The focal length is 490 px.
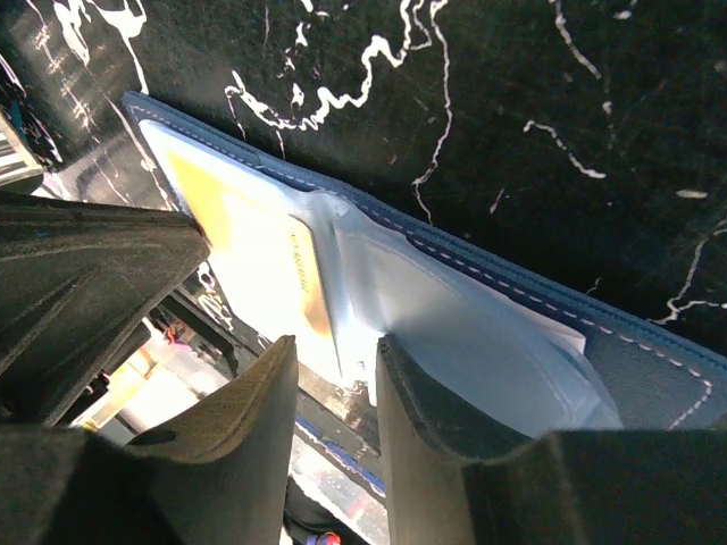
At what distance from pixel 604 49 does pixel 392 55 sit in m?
0.031

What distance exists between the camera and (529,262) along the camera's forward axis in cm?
9.2

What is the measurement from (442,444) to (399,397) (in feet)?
0.088

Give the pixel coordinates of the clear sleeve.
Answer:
[450,330]

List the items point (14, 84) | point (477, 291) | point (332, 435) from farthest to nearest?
1. point (332, 435)
2. point (14, 84)
3. point (477, 291)

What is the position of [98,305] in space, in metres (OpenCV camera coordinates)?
(-0.078, 0.010, 0.140)

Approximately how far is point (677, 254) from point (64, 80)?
19.0 centimetres

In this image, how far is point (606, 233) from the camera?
0.077 metres

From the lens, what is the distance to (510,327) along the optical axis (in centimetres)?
9.6

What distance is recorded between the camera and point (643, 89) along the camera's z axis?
59 mm

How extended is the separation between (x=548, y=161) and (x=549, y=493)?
0.054 metres

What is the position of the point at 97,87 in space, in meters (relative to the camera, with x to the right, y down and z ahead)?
(-0.087, -0.060, 0.156)

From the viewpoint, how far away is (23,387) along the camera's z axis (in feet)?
0.444

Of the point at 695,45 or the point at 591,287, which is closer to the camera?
the point at 695,45

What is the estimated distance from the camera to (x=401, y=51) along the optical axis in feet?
0.248

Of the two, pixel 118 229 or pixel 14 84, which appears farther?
pixel 14 84

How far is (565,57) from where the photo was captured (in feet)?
0.203

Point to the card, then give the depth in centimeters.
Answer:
[245, 244], 14.7 centimeters

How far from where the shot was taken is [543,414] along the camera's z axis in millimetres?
102
